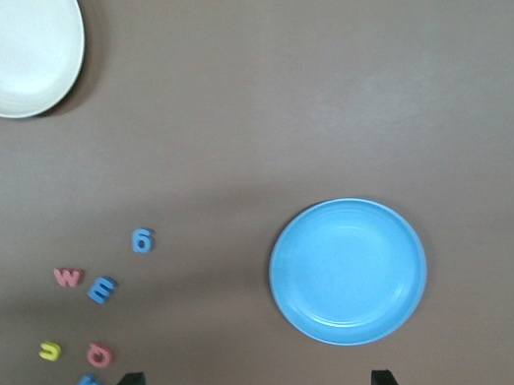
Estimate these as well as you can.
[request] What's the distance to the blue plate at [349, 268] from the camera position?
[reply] Maybe 50.8 cm.
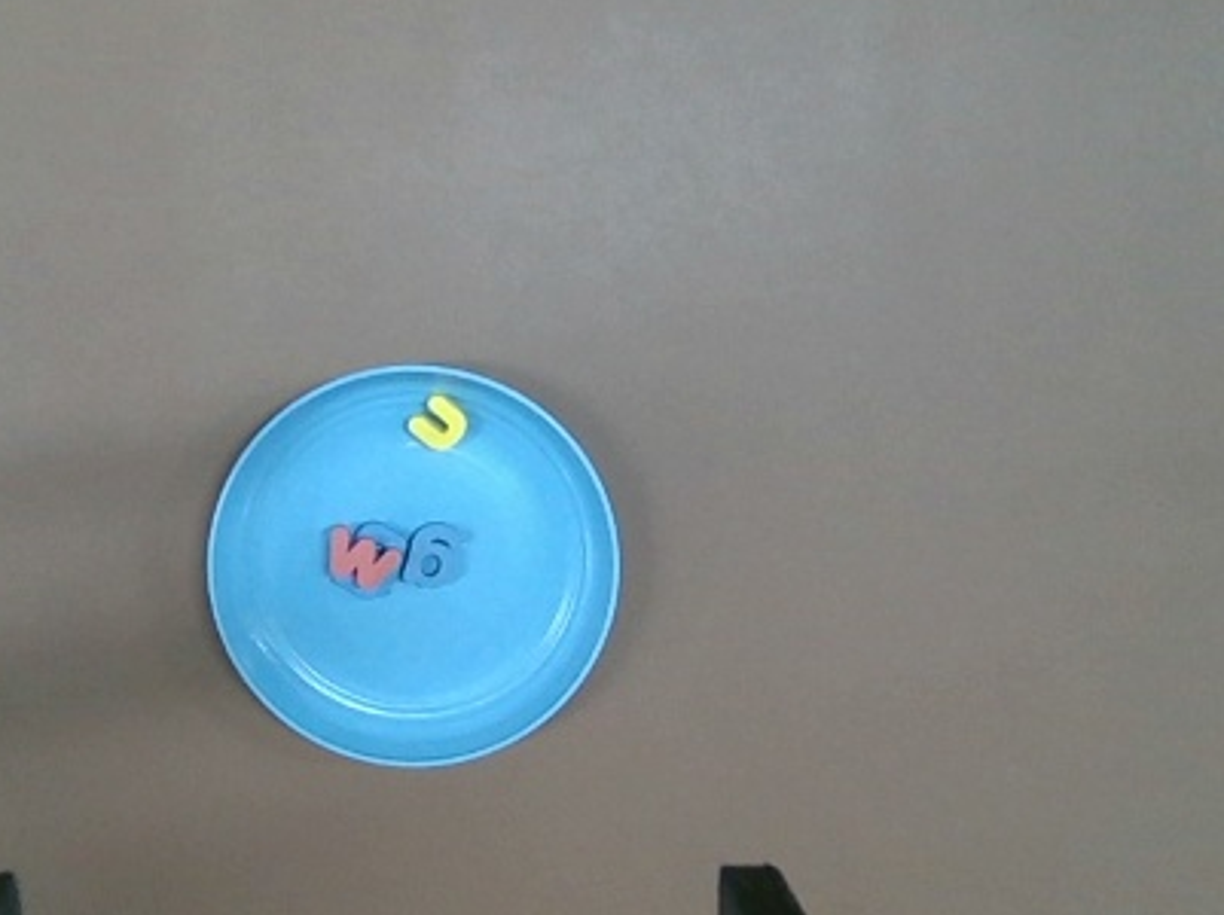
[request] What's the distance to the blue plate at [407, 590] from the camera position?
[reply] Maybe 58.8 cm.
